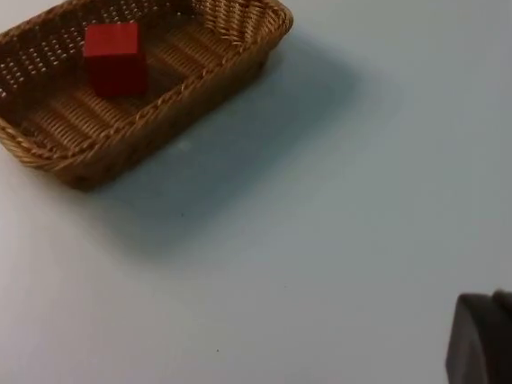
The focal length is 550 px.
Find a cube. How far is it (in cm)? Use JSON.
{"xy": [113, 58], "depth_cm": 52.4}
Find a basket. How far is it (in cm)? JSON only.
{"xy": [175, 97], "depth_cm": 48.3}
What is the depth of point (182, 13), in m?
0.654
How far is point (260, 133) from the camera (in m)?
0.541
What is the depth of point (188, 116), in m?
0.526
